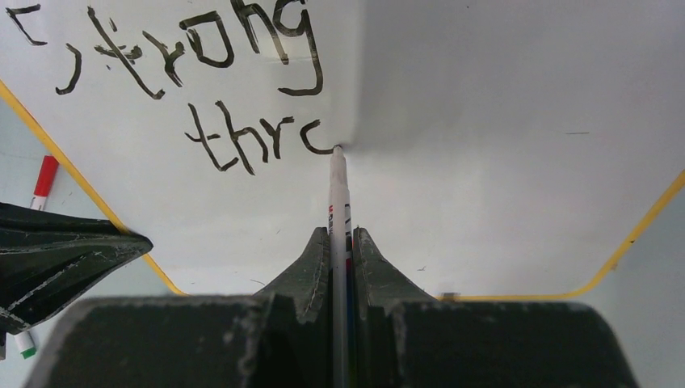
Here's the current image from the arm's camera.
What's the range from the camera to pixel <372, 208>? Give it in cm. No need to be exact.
~22cm

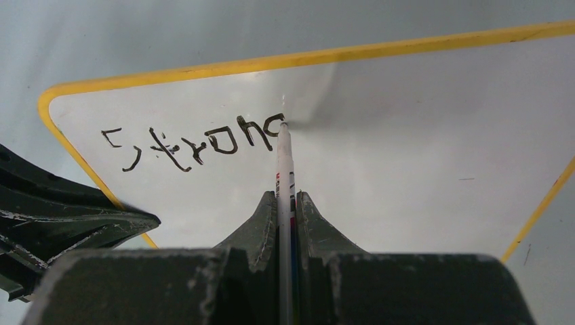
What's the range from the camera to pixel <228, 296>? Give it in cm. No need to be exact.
~3cm

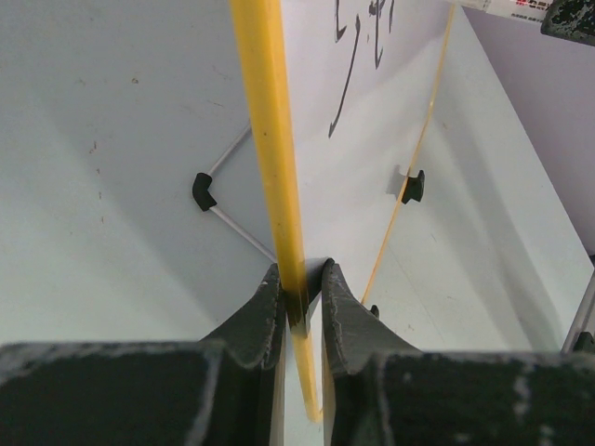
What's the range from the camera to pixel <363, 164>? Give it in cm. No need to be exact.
~16cm

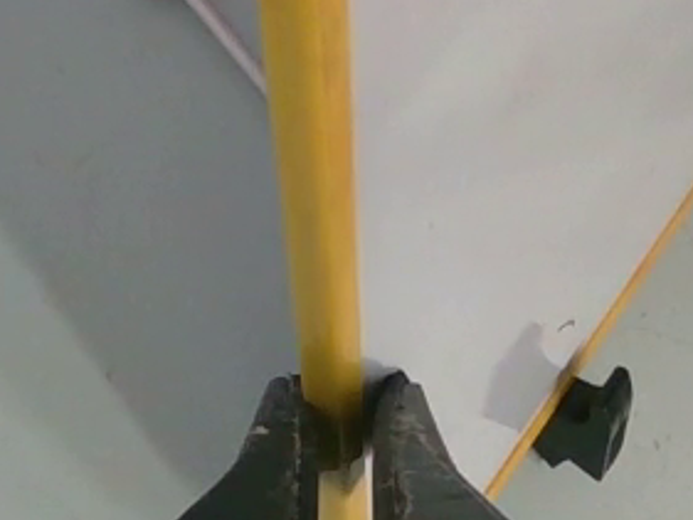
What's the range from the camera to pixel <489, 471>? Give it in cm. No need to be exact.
~22cm

